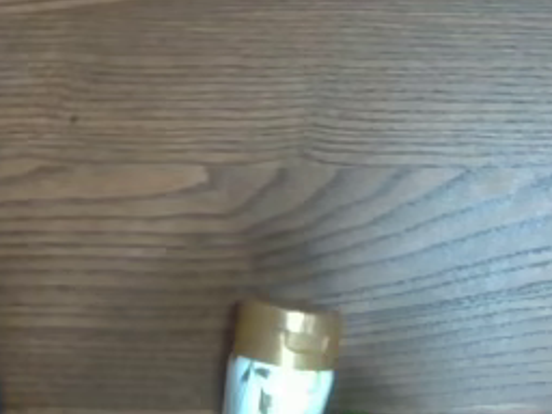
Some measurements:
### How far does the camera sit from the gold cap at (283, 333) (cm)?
30.2 cm

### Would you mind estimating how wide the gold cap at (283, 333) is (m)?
0.026 m

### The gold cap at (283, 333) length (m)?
0.046 m

